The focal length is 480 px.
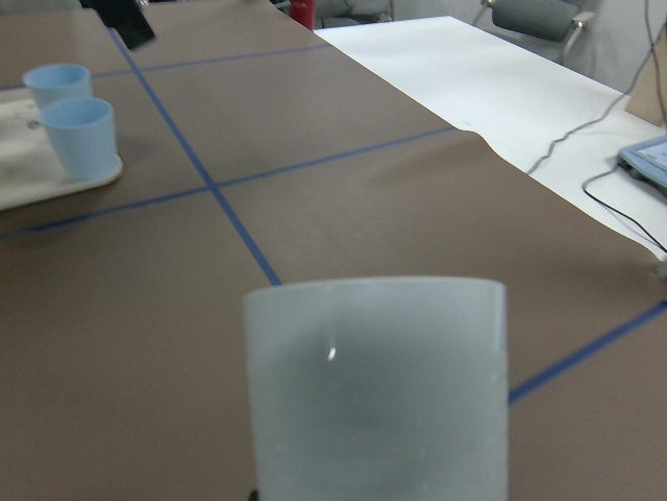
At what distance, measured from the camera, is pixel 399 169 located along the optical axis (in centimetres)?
66.6

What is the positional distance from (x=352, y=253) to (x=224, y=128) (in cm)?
32.4

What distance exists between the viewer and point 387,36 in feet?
4.657

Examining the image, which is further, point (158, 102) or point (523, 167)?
point (523, 167)

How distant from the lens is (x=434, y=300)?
12.3cm

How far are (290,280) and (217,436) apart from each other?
0.174m

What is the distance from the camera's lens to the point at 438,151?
0.708 metres

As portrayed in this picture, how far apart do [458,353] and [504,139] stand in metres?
0.945

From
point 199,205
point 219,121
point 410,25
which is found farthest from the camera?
point 410,25

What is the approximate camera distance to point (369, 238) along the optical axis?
21.59 inches

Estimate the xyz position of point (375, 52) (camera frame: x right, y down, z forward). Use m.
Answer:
(0.111, -0.531, 1.305)

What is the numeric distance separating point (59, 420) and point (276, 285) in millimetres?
214

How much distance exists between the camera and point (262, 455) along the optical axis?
136 mm

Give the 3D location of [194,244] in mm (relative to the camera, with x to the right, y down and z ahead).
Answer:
(-152, -4, 521)

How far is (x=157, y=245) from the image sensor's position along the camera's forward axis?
0.516 meters

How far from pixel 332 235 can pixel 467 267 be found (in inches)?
6.00

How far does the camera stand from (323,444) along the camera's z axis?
12.4 cm

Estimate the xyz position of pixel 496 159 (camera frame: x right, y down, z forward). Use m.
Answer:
(0.236, -0.131, 0.703)

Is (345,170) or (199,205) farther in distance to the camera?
(345,170)

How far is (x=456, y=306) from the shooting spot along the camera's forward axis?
12.4 centimetres

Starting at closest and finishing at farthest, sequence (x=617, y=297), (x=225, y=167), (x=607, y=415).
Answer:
(x=607, y=415)
(x=617, y=297)
(x=225, y=167)

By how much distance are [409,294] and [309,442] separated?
0.152 ft

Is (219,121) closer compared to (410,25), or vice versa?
(219,121)
